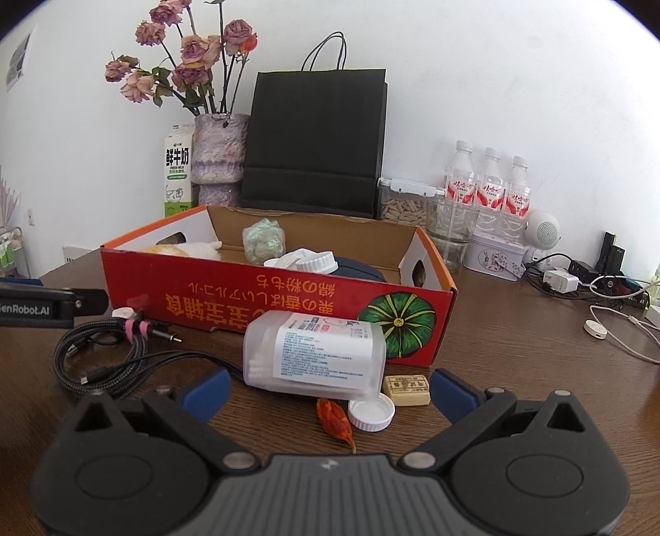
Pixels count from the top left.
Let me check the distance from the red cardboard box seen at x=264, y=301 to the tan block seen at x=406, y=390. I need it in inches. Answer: 5in
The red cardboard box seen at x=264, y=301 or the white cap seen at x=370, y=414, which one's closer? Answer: The white cap
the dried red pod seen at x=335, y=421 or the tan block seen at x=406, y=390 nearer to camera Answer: The dried red pod
